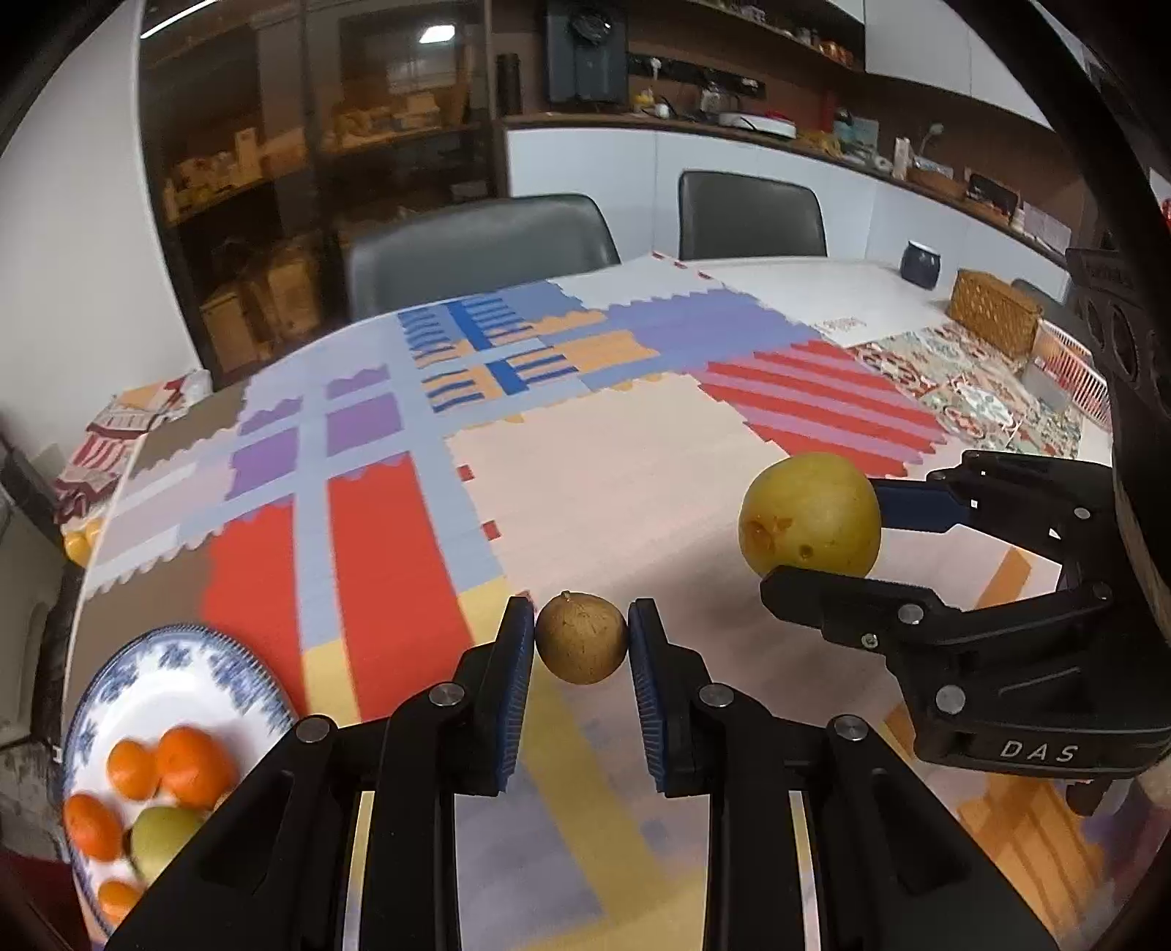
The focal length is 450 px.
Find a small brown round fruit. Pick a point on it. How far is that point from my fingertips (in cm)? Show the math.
Where the fingertips would meet: at (579, 614), depth ≈ 13.1 cm
Small brown round fruit: at (582, 637), depth ≈ 11.2 cm
Ahead = object depth - fingertip depth = 11.2 - 13.1 = -1.9 cm
Right of the fingertips ≈ 0.1 cm
Down from the fingertips ≈ 0.1 cm
Straight-line distance = √(ahead² + right² + down²) = √((-1.9)² + 0.1² + 0.1²) = 1.9 cm
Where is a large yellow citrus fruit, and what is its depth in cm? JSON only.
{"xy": [811, 524], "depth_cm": 12.2}
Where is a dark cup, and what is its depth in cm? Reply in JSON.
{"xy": [921, 264], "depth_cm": 62.0}
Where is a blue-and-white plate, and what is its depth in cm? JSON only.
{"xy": [220, 674], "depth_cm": 15.5}
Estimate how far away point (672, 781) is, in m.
0.066
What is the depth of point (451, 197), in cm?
94.9
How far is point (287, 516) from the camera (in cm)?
24.4
